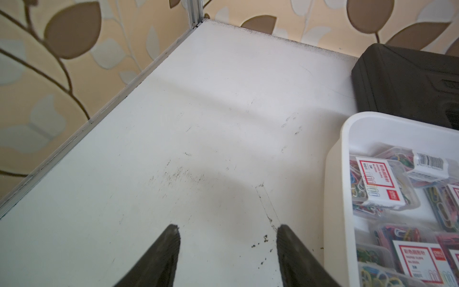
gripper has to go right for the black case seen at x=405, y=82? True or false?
true
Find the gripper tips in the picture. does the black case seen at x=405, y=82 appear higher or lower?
higher
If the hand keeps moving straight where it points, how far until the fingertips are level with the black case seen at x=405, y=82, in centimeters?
19.7 cm
